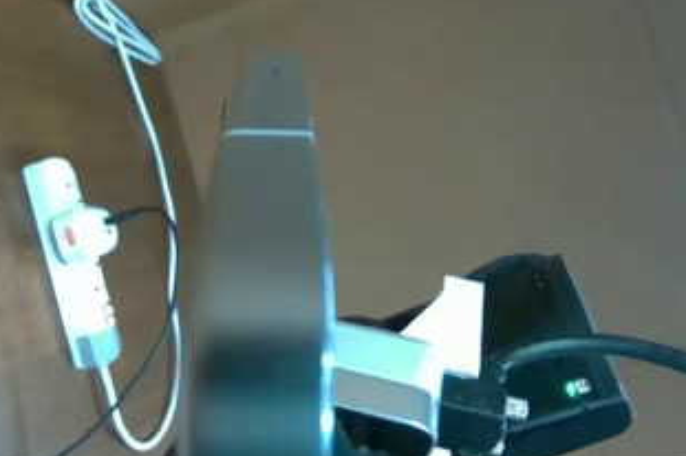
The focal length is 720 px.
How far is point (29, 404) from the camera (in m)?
0.593
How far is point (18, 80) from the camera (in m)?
0.713
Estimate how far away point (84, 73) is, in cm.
84.7
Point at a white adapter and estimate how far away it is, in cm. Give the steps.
Location: (78, 236)
Edge pixels: (56, 156), (111, 360)
Apparent size = √((111 - 56)² + (360 - 156)²) = 211 px
Actual size ≈ 20.4 cm
Distance from the camera = focal length × actual size / apparent size = 720 × 20.4 / 211 = 69.6 cm
